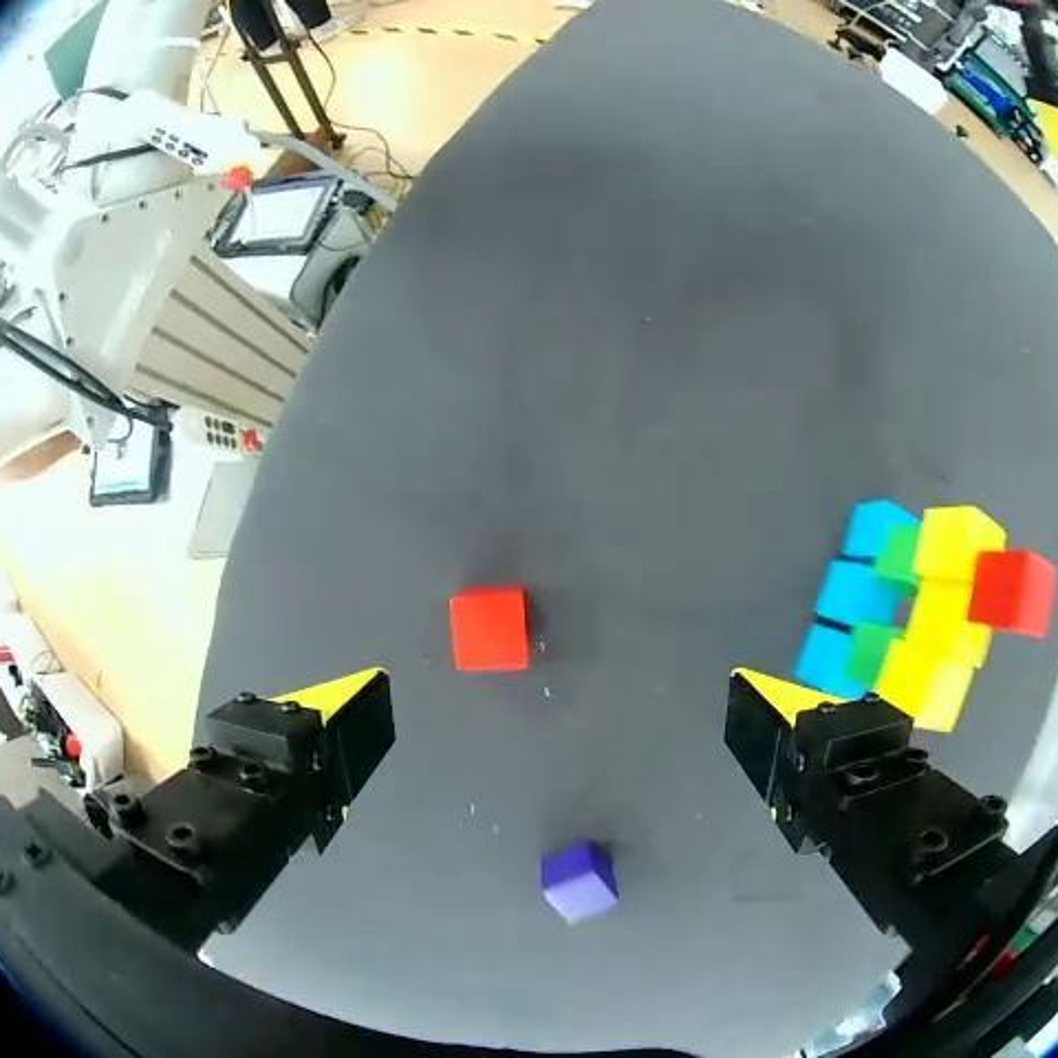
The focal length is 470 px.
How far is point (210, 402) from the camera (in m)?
0.39
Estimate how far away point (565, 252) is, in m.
0.22
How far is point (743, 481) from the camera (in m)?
0.22
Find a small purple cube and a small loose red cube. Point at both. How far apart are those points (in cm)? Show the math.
Small purple cube: at (578, 878), depth ≈ 17.7 cm
Small loose red cube: at (486, 627), depth ≈ 17.9 cm
Gap in the image plane ≈ 13.9 cm
Depth gap = 17.9 - 17.7 = 0.2 cm
Distance = √(gap in the image plane² + depth gap²) = √(13.9² + 0.2²) = 13.9 cm
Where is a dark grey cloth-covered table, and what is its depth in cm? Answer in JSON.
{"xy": [629, 333], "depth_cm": 22.1}
